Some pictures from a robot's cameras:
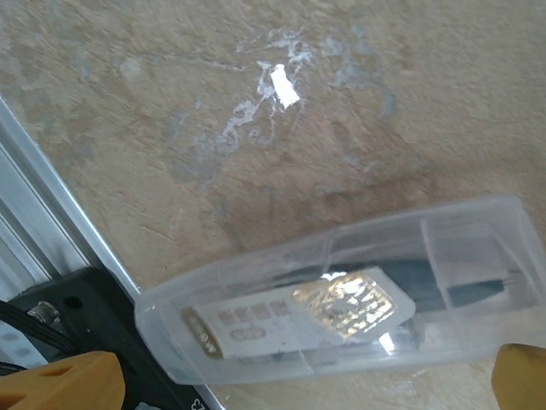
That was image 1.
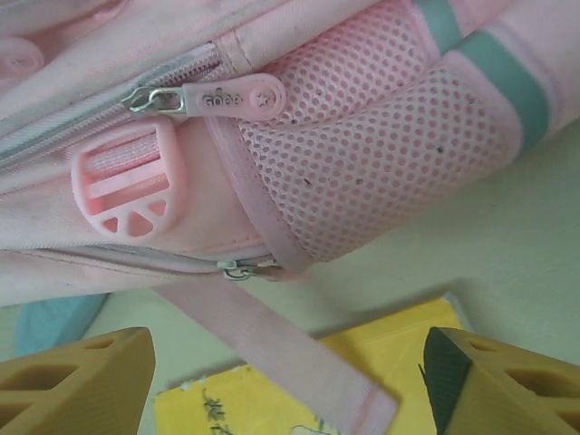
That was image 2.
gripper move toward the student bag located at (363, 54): right by 0.8 in, up by 2.7 in and forward by 1.8 in
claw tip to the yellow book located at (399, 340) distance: 3.2 in
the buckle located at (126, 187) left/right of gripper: left
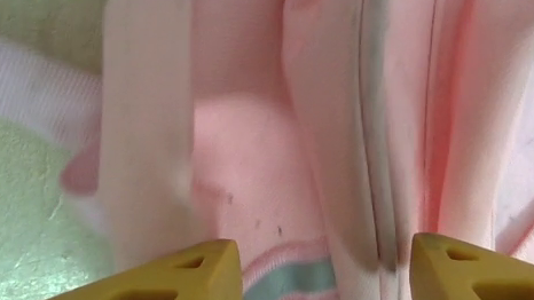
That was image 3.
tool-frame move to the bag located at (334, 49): right by 0.1 in, up by 1.5 in and forward by 0.9 in
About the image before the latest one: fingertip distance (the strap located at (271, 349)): 2.9 in
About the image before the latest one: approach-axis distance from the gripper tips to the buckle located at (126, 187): 1.2 in
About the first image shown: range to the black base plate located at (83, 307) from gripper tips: 4.7 in
